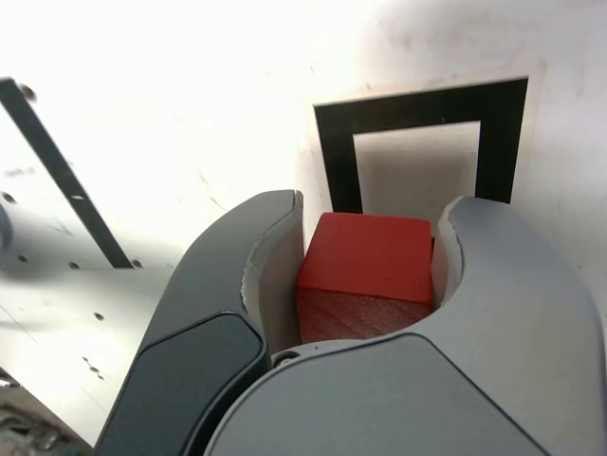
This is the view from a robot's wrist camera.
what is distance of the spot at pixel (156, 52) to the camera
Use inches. 7.3 in
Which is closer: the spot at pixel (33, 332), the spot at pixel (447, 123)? the spot at pixel (447, 123)
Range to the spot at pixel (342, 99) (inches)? 7.2 in
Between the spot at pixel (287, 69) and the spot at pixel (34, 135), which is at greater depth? the spot at pixel (34, 135)
